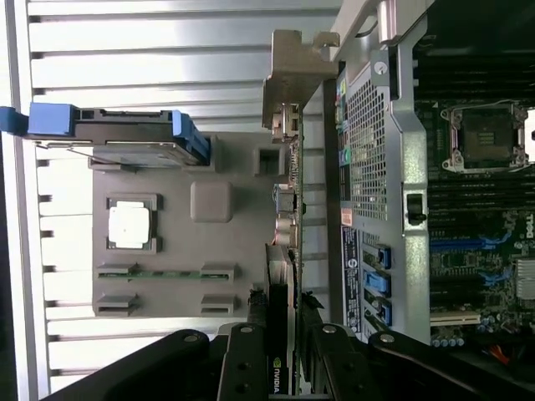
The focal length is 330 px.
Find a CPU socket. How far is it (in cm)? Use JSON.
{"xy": [487, 131], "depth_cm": 36.0}
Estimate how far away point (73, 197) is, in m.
0.370
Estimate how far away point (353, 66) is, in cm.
31.3
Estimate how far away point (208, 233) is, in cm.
36.9
